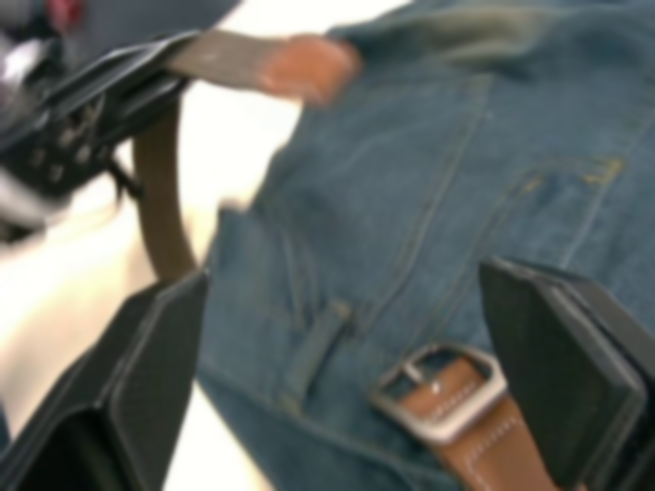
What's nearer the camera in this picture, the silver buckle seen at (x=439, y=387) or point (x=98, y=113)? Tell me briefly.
The silver buckle seen at (x=439, y=387) is closer.

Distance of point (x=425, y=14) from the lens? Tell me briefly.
30.9 centimeters, roughly.

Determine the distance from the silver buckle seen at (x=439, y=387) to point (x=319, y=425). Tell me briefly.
Somewhere around 6.9 centimeters.

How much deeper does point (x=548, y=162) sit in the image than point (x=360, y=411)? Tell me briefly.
I'd say 3.1 centimeters.

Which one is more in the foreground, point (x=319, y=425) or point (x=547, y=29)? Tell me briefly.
I'd say point (x=319, y=425).

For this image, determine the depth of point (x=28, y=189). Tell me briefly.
It's 16.9 centimeters away.

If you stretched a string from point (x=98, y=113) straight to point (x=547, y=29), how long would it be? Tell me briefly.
About 26.0 centimeters.

